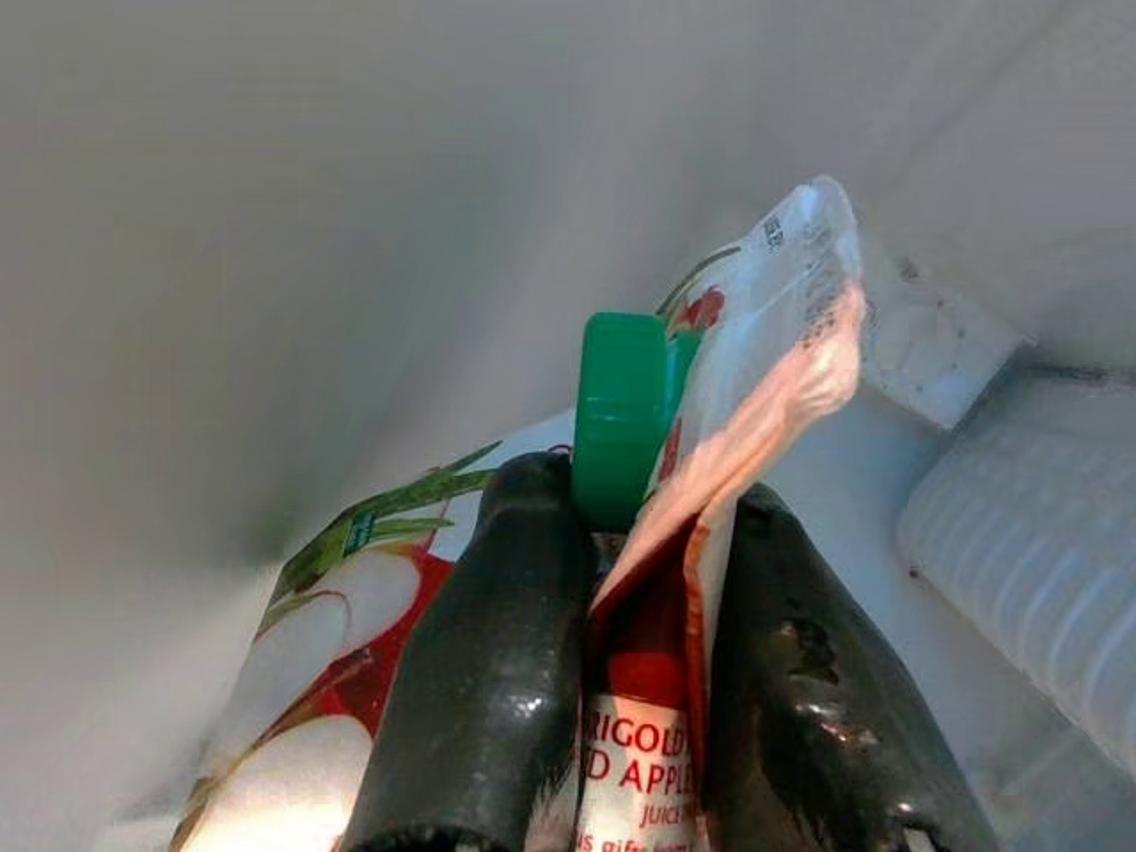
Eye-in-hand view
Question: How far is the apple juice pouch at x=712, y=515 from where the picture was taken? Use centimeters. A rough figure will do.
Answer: I'd estimate 6 centimeters.

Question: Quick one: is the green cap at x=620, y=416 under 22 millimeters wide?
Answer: Yes.

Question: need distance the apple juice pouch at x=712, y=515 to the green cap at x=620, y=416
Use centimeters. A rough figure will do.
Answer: Just about 2 centimeters.

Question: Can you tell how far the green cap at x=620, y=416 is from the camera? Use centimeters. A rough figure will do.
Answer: The depth is 8 centimeters.

